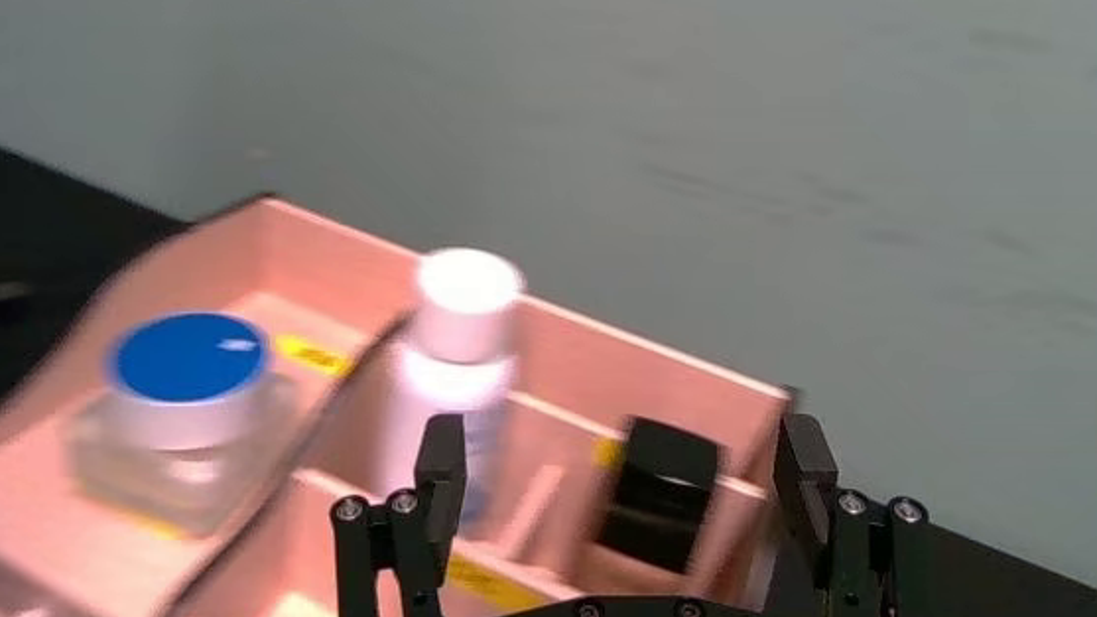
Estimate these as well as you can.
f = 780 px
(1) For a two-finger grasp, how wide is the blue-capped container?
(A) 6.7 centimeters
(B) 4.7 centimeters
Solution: A
